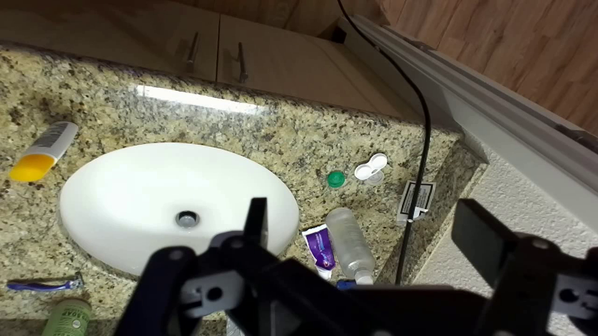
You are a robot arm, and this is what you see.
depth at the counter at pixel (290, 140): 0.549 meters
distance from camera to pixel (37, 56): 0.420 meters
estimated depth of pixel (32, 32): 0.448 meters
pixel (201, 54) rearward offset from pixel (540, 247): 0.465 meters
